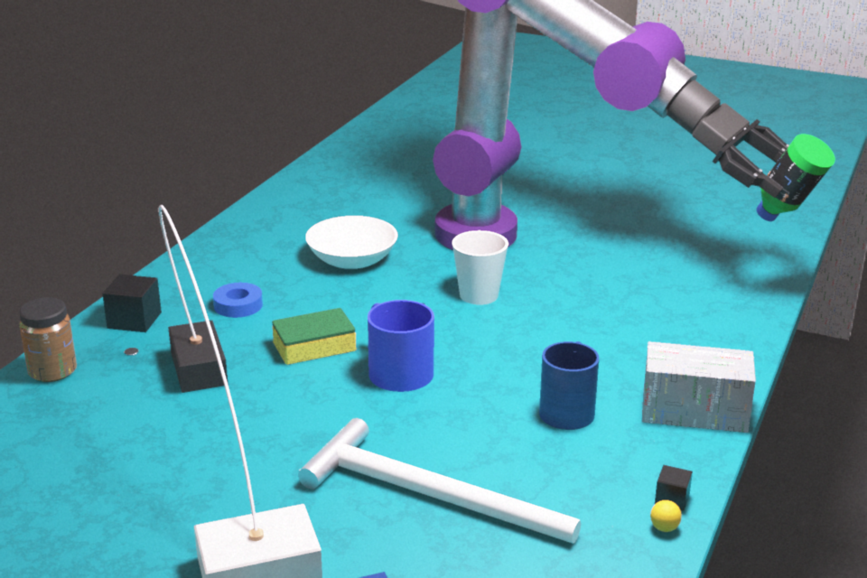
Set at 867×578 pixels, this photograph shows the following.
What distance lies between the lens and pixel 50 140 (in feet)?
13.433

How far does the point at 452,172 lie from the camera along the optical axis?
1852mm

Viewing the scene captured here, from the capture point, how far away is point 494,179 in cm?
184.5

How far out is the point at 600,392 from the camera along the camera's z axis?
5.118 feet

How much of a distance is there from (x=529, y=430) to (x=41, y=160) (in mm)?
2862

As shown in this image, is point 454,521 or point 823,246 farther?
point 823,246

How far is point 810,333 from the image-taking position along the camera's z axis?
3.014 m

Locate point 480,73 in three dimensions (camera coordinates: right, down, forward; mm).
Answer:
(67, -306, 1778)

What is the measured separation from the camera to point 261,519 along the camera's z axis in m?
1.272

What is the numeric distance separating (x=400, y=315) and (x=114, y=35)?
3.871 meters

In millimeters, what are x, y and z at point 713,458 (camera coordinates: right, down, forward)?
(322, 194, 1439)

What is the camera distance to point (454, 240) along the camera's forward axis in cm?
174.6

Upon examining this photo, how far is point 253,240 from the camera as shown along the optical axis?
76.07 inches

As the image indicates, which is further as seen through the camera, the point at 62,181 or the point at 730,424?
the point at 62,181

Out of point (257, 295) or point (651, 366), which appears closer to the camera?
point (651, 366)

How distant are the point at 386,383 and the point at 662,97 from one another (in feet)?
1.775

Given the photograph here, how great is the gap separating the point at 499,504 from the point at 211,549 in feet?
1.000
